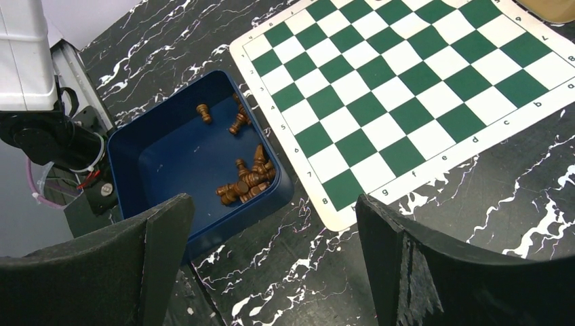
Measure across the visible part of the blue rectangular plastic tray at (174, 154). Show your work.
Real size ≈ 19.3 cm
Opposite edges: (122, 213), (260, 131)
Apparent size = √((260 - 122)² + (213 - 131)²) = 161 px
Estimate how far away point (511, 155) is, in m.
0.298
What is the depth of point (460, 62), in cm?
34.7
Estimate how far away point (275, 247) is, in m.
0.329
